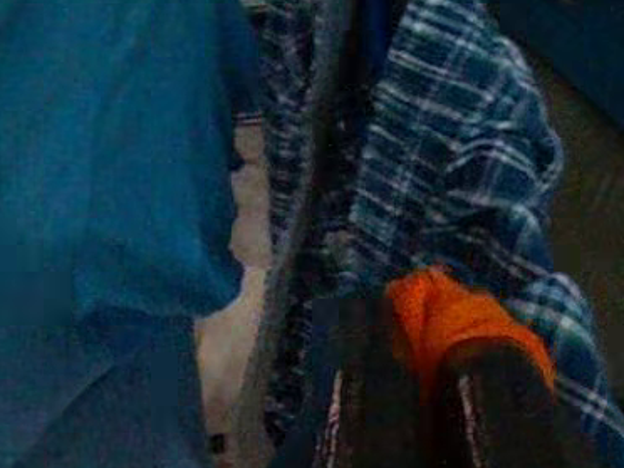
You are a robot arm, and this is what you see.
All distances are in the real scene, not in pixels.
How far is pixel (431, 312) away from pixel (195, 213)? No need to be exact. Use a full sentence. Going straight from pixel (431, 312) to pixel (195, 213) covers 26 centimeters.
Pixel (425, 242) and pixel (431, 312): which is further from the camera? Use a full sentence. Of pixel (425, 242) and pixel (431, 312), the one sitting further away is pixel (425, 242).
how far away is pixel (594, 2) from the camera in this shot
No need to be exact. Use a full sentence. From where the picture was taken, pixel (594, 2) is about 73 centimeters away.
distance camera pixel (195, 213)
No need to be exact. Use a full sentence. The photo places pixel (195, 213) at a depth of 33 centimeters.
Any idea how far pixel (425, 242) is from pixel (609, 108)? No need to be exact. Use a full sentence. The distance of pixel (425, 242) from pixel (609, 108) is about 60 centimeters.
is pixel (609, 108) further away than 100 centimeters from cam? nope
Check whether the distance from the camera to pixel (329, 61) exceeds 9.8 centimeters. yep
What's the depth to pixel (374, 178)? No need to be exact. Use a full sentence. Pixel (374, 178) sits 24 centimeters from the camera.
